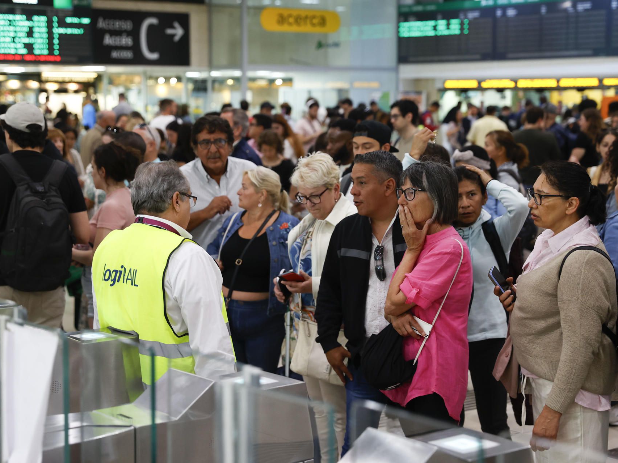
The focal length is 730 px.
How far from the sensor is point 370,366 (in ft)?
8.40

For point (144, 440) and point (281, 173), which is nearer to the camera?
point (144, 440)

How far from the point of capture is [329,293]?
291cm

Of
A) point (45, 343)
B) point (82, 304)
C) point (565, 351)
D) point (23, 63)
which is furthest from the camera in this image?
point (23, 63)

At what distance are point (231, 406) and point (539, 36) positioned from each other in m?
12.7

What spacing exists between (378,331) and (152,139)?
300 cm

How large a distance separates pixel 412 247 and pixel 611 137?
359cm

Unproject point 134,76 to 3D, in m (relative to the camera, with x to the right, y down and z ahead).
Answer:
(-3.32, -2.94, 13.87)

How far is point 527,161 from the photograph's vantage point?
6.14 meters

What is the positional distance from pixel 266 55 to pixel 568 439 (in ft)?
40.6

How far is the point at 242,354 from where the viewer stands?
3647 millimetres

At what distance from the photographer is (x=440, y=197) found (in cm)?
253

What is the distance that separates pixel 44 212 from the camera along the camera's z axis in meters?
3.50

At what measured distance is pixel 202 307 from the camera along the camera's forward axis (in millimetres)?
2198

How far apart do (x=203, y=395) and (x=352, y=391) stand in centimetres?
136

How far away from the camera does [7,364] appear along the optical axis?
1.66 meters

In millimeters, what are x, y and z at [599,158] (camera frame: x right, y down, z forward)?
(3097, -781, 7823)

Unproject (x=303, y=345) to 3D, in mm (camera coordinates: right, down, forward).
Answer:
(-25, 499, 3195)

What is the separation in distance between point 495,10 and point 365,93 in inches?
120

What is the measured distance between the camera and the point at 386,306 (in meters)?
2.50

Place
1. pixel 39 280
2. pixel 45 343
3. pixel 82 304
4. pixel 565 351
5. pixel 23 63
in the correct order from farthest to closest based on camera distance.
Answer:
pixel 23 63, pixel 82 304, pixel 39 280, pixel 565 351, pixel 45 343

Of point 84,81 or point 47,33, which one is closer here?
point 47,33

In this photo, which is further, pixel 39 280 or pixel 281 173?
pixel 281 173
